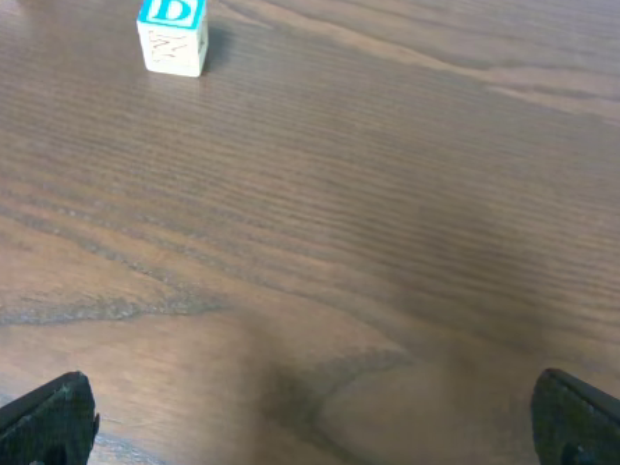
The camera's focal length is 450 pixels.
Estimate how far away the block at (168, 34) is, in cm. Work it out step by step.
Actual size ≈ 3.3 cm
Opposite edges: (140, 34), (206, 34)
Size in the image = 206 − 140 = 66 px
Depth = focal length × actual size ÷ size in the image = 450 × 3.3 ÷ 66 = 22.5 cm
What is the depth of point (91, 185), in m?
0.208
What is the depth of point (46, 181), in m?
0.206
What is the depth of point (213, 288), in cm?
19.3
